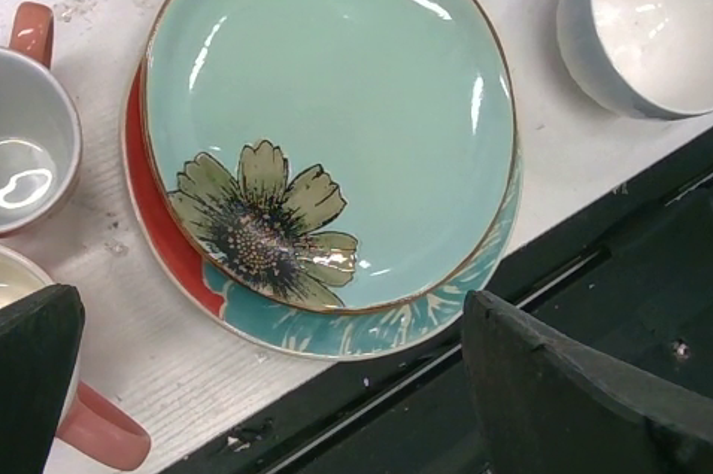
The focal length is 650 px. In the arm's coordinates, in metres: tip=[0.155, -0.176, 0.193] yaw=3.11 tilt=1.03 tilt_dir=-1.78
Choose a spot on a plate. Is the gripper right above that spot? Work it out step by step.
Plate: at (328, 108)
Where the gripper would land: (186, 300)
Gap right in the image ≈ 0.072 m
Gap up in the image ≈ 0.101 m
Image right, in the arm's axes = (cos(yaw), sin(yaw)) = (cos(3.11), sin(3.11)) = (-1.000, 0.032)
Image up, in the arm's axes = (-sin(yaw), cos(yaw)) = (-0.032, -1.000)
Move = gap right × image right + gap up × image up = 0.072 × (-1.000, 0.032) + 0.101 × (-0.032, -1.000) = (-0.075, -0.099) m
Target = tip + move = (0.155, -0.176) + (-0.075, -0.099) = (0.080, -0.275) m
Distance to move = √((-0.075)² + (-0.099)²) = 0.124 m
Lined up (within 0.02 m)? 0.124 ≥ 0.02, so no
